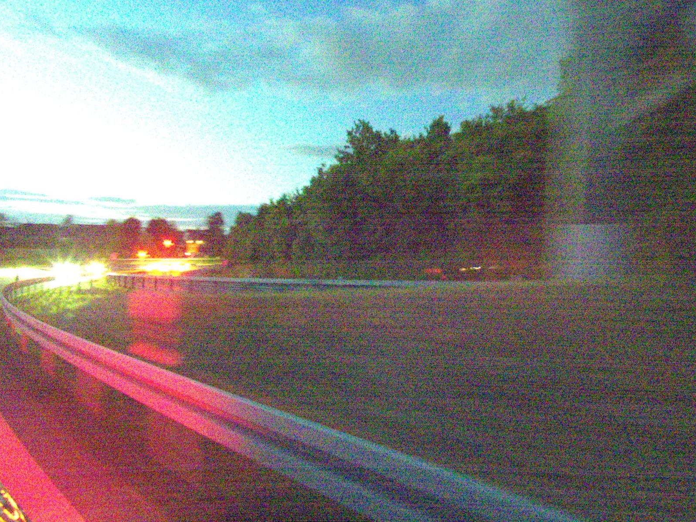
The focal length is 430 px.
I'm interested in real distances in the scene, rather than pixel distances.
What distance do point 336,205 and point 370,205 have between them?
356 cm

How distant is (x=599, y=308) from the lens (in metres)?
4.48

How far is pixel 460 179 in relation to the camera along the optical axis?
33093 millimetres

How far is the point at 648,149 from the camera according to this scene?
30347 mm

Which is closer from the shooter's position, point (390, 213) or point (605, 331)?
point (605, 331)

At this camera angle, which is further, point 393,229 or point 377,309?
point 393,229

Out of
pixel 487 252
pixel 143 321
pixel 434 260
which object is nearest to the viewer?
pixel 143 321

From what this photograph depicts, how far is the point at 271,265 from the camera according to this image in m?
51.5

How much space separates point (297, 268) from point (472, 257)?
65.6 feet

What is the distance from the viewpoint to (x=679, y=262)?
185 inches

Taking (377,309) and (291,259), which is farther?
(291,259)

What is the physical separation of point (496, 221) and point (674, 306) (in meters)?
24.4

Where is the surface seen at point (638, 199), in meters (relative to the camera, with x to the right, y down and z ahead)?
(16.79, -3.44, 26.09)

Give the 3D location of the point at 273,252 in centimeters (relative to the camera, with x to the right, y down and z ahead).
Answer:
(-945, -98, 5432)

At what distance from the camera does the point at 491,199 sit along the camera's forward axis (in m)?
28.7

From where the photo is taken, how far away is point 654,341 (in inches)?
151

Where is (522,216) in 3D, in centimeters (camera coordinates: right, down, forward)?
(1127, -281, 2871)

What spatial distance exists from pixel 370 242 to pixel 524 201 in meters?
10.8

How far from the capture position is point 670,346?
378 centimetres

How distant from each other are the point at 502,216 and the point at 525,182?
184 inches

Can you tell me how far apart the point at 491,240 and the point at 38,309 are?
76.1ft

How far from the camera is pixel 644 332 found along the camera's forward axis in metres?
3.96

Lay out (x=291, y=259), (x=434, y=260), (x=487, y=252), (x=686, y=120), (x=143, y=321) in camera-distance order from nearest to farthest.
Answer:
(x=686, y=120), (x=143, y=321), (x=487, y=252), (x=434, y=260), (x=291, y=259)
